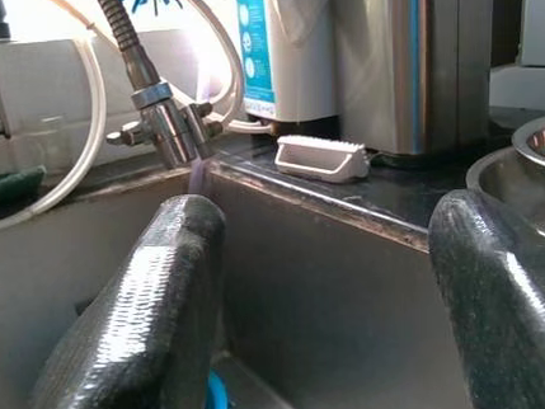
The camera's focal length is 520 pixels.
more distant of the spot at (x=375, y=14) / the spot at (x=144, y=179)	the spot at (x=144, y=179)
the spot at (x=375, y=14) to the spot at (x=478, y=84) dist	98 millimeters
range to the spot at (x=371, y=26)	384 millimeters
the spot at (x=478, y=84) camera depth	394 millimeters
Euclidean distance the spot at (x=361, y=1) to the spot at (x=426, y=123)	106 millimeters
